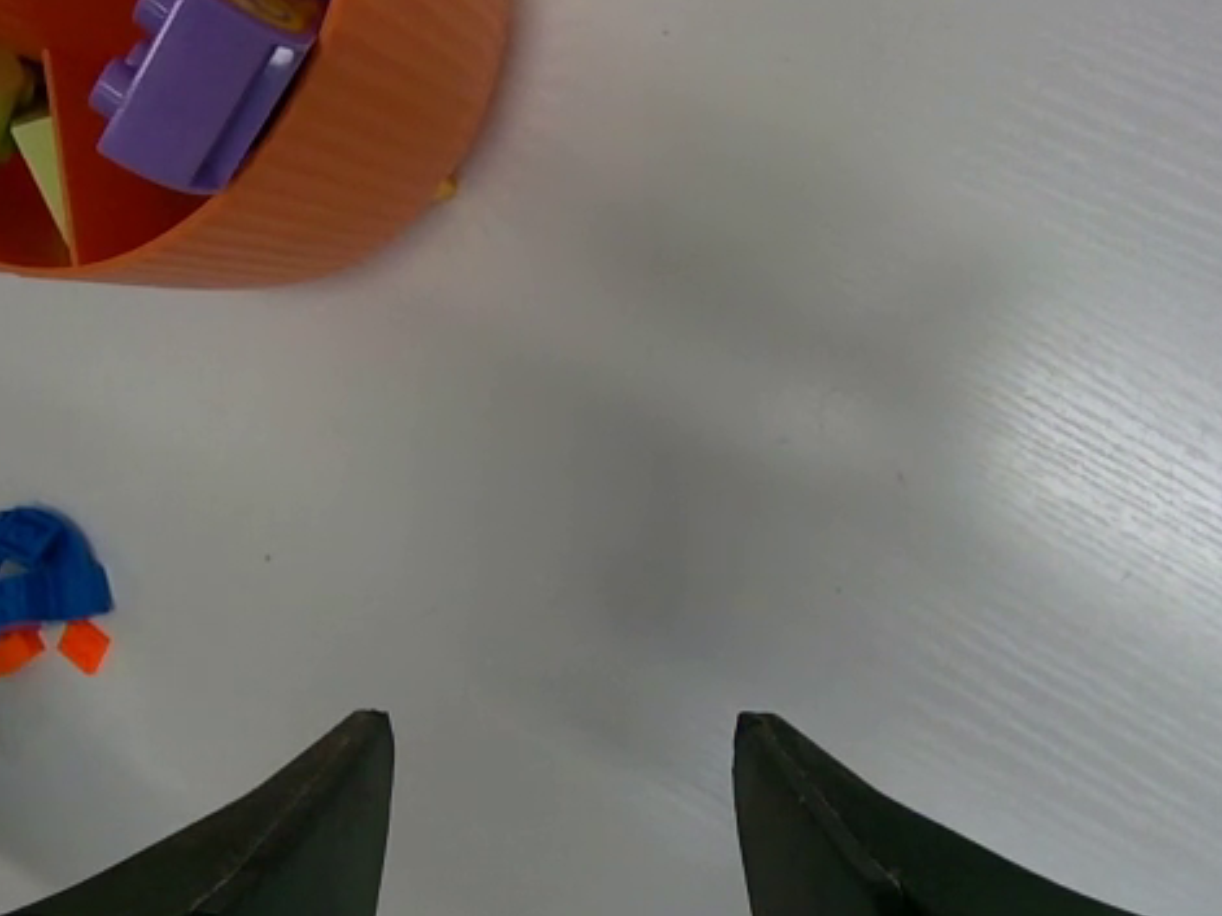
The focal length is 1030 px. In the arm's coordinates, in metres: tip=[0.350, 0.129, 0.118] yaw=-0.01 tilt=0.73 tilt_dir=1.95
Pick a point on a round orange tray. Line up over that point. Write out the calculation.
Round orange tray: pixel (385, 107)
Spot straight below the gripper: (727, 577)
Offset right in the image ≈ -0.059 m
Offset up in the image ≈ 0.105 m
Image right, in the arm's axes = (cos(yaw), sin(yaw)) = (cos(-0.01), sin(-0.01)) = (1.000, -0.010)
Image up, in the arm's axes = (-sin(yaw), cos(yaw)) = (0.010, 1.000)
Move = offset right × image right + offset up × image up = -0.059 × (1.000, -0.010) + 0.105 × (0.010, 1.000) = (-0.058, 0.106) m
Goal = tip + move = (0.350, 0.129) + (-0.058, 0.106) = (0.292, 0.235) m
Length of the move = √((-0.058)² + 0.106²) = 0.121 m
Lined up already (within 0.02 m)? 0.121 ≥ 0.02, so no
